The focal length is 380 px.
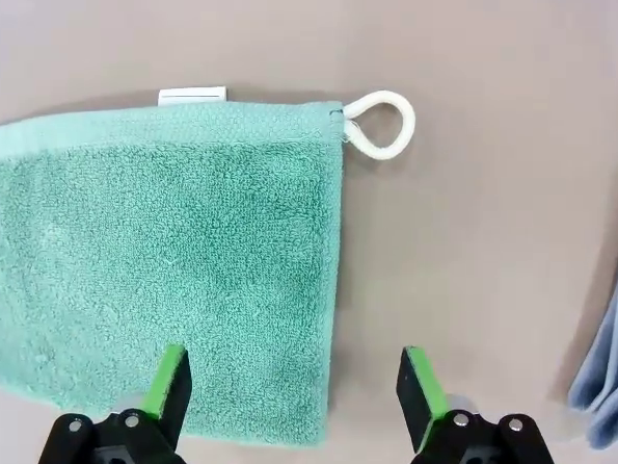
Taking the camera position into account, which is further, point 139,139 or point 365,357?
point 365,357

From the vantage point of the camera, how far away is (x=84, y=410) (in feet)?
0.688

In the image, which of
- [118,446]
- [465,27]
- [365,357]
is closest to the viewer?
[118,446]

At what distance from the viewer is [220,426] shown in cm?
19.5

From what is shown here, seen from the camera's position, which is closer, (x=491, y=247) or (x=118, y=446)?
(x=118, y=446)

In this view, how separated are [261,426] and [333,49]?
0.632 feet

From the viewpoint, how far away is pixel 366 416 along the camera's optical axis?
0.652 feet

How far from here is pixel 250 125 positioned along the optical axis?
0.148 m

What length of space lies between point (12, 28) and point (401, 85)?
0.207m

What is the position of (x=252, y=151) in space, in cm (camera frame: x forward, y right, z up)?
(15.0, -2.3, 3.3)

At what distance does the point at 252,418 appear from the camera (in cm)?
19.0

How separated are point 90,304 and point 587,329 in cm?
28.9

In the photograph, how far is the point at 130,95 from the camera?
150 millimetres

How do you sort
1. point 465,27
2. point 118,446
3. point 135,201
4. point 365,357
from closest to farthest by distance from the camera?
point 118,446 < point 465,27 < point 135,201 < point 365,357

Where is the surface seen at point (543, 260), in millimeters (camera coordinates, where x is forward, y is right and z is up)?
(166, 119, -14)

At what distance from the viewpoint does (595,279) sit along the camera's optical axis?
16.8 centimetres

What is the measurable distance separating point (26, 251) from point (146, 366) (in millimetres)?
99

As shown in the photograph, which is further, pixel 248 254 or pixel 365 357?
pixel 365 357

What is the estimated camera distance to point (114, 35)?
141 millimetres

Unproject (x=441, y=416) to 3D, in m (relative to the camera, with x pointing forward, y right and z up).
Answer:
(0.087, 0.035, -0.049)

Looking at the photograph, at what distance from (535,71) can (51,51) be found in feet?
0.765

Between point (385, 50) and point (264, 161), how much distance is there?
0.225 ft

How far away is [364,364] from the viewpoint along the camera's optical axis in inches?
7.36
